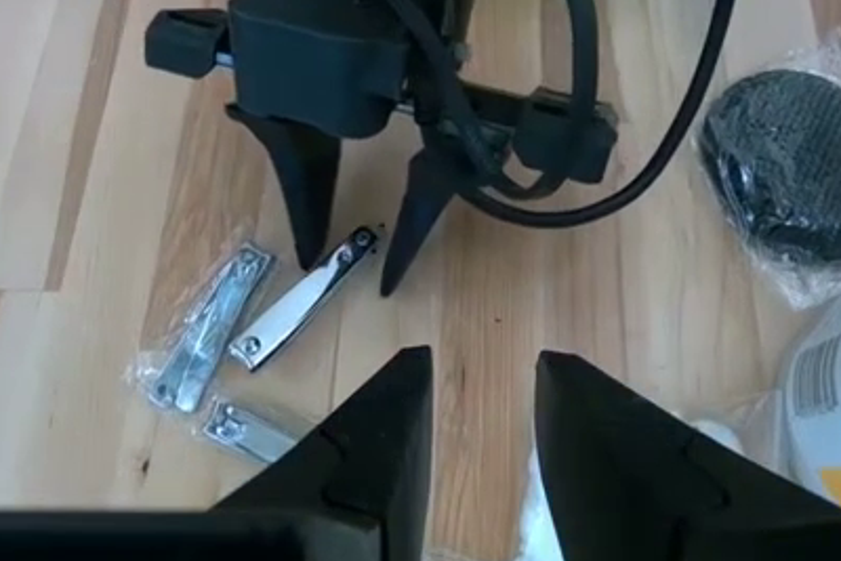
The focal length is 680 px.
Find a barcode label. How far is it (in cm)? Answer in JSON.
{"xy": [818, 364], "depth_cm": 23.4}
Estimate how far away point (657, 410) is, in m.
0.081
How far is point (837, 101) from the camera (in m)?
0.304
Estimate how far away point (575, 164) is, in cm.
22.7
